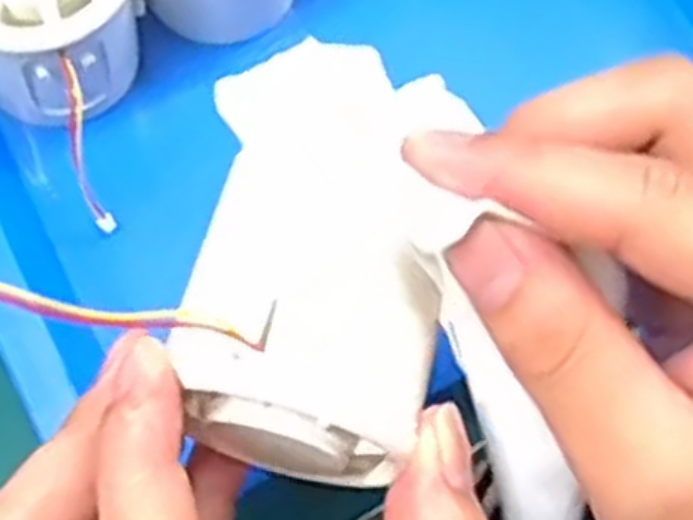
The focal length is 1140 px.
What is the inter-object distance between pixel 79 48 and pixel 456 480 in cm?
17.8

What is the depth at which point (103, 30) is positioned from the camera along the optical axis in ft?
1.07

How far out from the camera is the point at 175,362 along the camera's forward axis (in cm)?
21.0

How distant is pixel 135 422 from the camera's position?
20.1cm

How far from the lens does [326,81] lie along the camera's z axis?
0.23 m

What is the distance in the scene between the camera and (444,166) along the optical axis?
21.0 centimetres

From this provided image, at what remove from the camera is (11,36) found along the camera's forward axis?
0.31 metres

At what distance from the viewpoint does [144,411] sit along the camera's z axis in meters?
0.20

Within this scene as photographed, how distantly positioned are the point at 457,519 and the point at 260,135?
8.3 centimetres

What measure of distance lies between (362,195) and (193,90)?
179mm

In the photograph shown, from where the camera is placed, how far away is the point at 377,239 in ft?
0.70

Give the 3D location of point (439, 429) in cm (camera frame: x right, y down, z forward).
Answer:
(1.7, 3.2, 21.8)

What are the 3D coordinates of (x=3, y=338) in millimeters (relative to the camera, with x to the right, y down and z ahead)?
(-92, 21, 302)

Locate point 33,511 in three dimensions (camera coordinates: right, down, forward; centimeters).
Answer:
(-5.9, 4.7, 21.1)

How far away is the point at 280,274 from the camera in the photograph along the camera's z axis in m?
0.21

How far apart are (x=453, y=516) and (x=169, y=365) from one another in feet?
0.19
